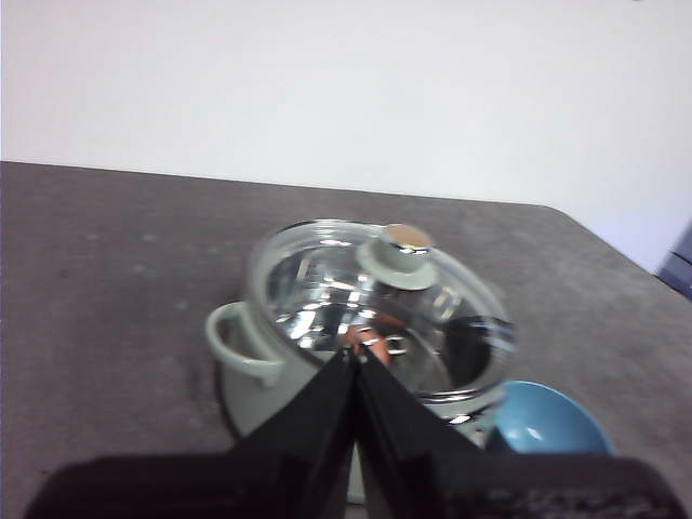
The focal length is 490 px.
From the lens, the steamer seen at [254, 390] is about 14.3 inches away.
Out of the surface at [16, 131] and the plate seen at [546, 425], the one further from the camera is the surface at [16, 131].
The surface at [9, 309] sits 18.6 inches from the camera.
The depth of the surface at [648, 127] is 46.3 inches.
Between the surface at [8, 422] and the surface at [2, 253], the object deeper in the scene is the surface at [2, 253].
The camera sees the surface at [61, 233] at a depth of 23.5 inches.
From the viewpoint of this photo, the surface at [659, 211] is 56.2 inches away.
